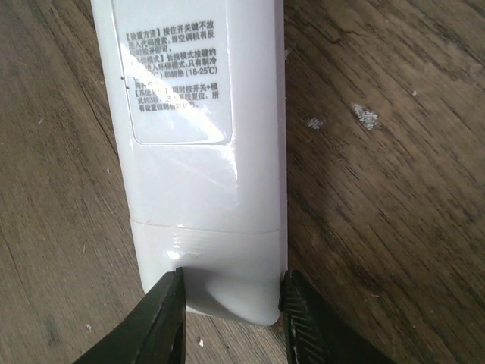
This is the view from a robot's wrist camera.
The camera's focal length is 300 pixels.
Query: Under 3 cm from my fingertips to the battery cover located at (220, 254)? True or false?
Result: True
